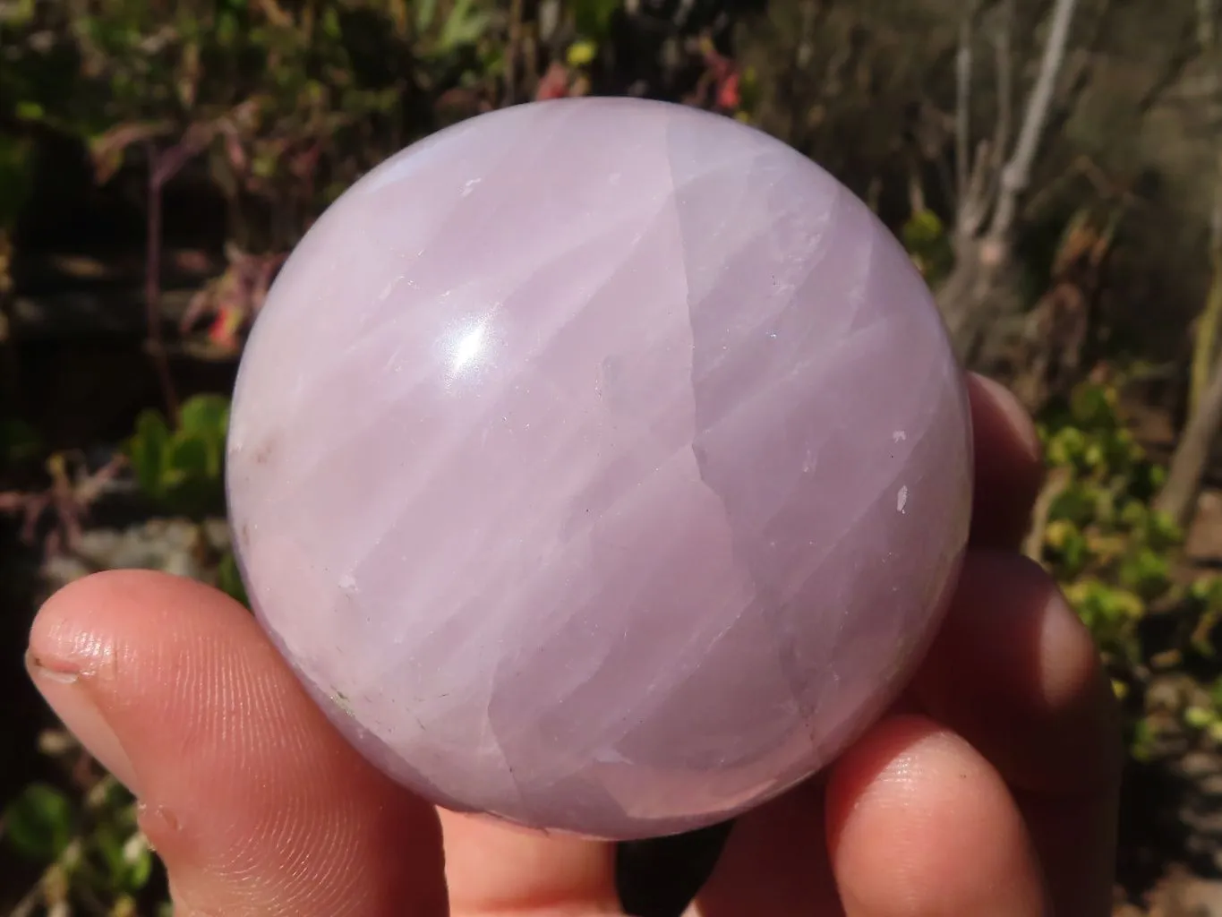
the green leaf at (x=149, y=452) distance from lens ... 420 millimetres
